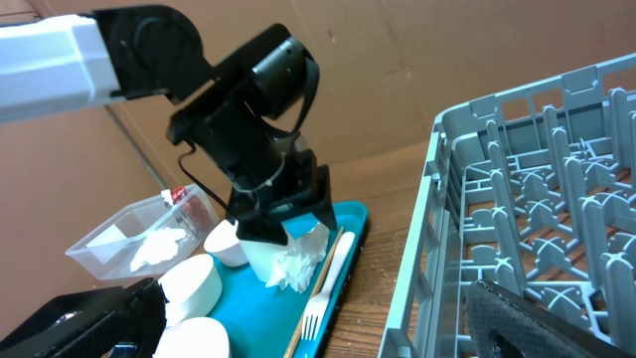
Q: What left-right shift would put the TCP in line with the teal tray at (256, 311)? (in cm) No need to be exact.
A: 7 cm to the left
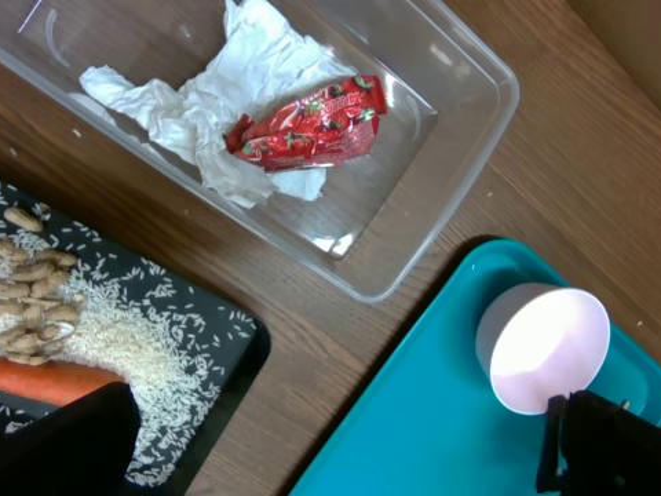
Q: What left-right shift would put the TCP in line with the carrot? (in cm) No need to be exact.
A: 22 cm to the left
